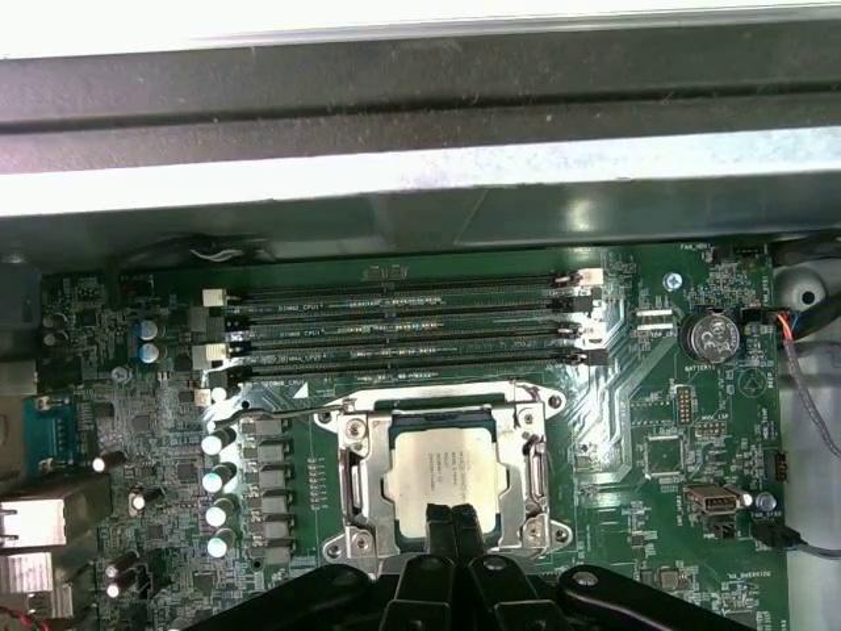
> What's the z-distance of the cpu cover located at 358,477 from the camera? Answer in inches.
I'd estimate 8.1 inches.
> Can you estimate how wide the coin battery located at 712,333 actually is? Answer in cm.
2.3 centimetres, roughly.
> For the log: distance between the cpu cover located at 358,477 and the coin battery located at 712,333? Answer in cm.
Somewhere around 15.5 centimetres.
